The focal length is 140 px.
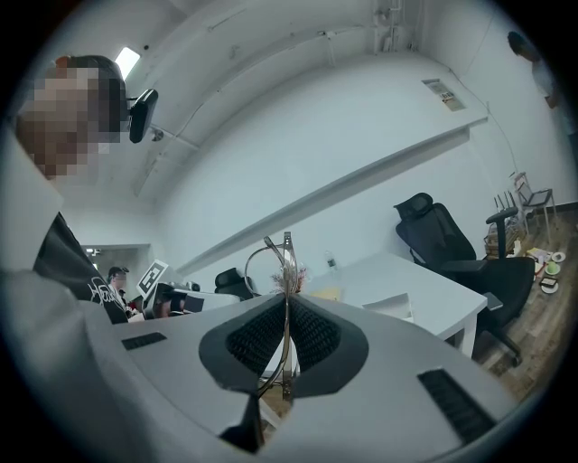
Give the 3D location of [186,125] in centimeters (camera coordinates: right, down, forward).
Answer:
(-134.1, -135.6, 128.4)

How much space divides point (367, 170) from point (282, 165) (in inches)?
31.85

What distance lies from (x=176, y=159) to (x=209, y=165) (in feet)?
2.778

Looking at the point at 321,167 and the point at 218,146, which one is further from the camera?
the point at 218,146

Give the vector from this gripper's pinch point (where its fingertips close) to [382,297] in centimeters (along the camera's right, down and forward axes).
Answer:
(39.8, 23.6, 36.2)

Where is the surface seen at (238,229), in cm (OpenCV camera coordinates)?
(-52.8, 0.7, 140.0)

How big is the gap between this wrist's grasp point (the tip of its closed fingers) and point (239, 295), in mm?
1590

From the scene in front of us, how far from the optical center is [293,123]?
4.053 ft

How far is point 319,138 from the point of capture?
1.147 metres

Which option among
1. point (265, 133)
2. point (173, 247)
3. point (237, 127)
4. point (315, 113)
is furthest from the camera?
point (173, 247)

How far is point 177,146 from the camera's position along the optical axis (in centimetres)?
156.5

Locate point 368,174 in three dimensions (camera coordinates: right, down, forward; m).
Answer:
(0.744, -0.511, 1.129)

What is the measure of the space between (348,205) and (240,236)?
121.3 cm

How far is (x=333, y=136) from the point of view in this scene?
3.622ft

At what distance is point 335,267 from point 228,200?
1.317 meters

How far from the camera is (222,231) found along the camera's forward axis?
1480mm

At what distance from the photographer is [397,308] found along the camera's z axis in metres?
0.344

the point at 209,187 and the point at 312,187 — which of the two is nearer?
the point at 312,187

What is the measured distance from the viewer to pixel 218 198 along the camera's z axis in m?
1.524

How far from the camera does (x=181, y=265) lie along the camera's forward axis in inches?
70.20

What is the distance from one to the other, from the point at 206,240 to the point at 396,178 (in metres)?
2.207

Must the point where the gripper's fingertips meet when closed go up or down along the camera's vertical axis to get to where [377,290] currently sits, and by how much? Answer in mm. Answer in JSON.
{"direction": "down", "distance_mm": 237}

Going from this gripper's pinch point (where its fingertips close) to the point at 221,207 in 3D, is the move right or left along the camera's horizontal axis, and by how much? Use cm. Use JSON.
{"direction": "left", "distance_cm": 77.7}

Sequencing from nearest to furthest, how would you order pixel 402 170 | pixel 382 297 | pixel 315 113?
1. pixel 382 297
2. pixel 402 170
3. pixel 315 113

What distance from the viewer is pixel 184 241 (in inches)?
69.02

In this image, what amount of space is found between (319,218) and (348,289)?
28.62 inches

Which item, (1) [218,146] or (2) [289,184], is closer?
(2) [289,184]
